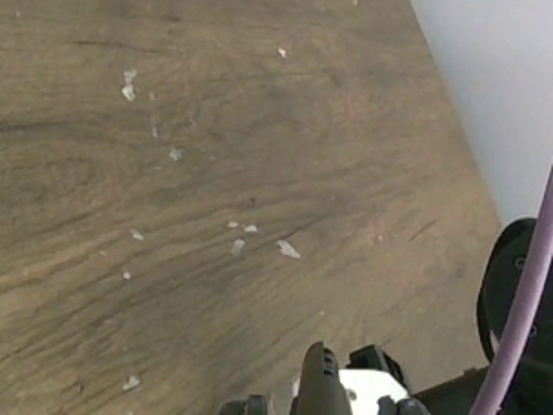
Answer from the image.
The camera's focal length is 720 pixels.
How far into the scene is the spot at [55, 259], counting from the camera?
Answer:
0.332 m
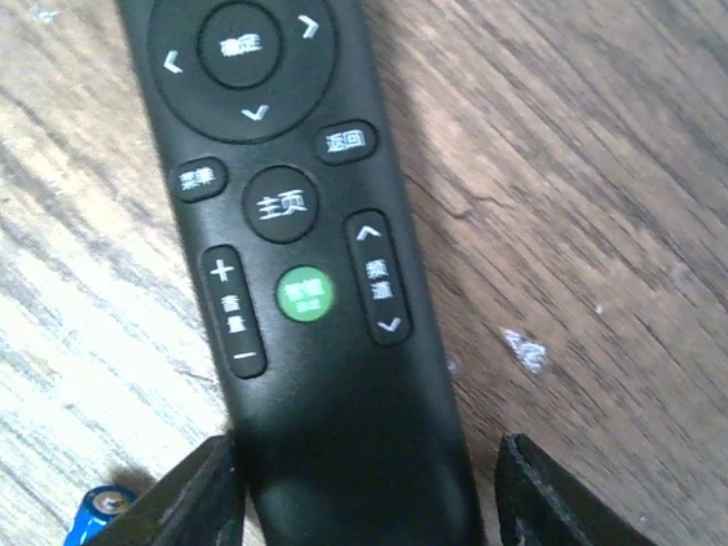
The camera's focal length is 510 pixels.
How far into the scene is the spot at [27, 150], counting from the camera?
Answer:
0.098 m
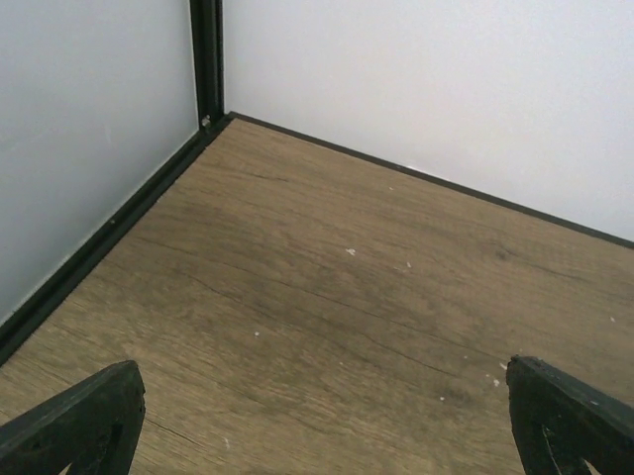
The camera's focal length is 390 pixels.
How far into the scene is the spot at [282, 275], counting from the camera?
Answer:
0.379 m
